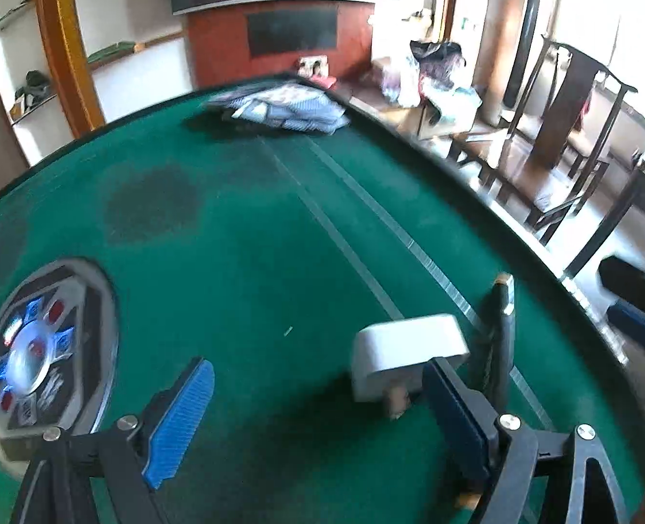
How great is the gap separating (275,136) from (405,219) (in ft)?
0.597

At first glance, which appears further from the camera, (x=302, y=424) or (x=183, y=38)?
(x=183, y=38)

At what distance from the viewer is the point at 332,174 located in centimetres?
26.6

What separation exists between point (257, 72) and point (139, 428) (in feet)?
5.494

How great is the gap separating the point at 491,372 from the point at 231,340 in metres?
0.151

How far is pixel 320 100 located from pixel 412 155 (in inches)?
6.16

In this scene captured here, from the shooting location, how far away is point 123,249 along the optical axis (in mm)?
206

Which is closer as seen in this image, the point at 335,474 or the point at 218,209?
the point at 335,474

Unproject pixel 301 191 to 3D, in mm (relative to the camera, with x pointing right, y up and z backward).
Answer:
(-18, 60, -249)

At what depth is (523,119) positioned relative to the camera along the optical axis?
3.738ft

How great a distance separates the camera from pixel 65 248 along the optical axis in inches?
8.13

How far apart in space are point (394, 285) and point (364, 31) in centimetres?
188.5

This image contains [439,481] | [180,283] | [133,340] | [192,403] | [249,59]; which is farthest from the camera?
[249,59]

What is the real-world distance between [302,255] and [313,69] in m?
1.664

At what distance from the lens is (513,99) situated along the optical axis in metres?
1.825

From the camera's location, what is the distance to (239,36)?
112.0 centimetres

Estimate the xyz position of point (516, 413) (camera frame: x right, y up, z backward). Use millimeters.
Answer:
(115, -87, -131)

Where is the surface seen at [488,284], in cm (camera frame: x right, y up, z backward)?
(12.0, -1.5, -19.1)

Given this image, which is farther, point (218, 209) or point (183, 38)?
point (183, 38)

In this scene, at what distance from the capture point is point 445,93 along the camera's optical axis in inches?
58.73

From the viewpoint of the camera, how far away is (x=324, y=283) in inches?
7.45

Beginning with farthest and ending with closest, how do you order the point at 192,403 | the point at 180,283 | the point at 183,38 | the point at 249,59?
1. the point at 249,59
2. the point at 183,38
3. the point at 180,283
4. the point at 192,403

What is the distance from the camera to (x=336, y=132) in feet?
1.059
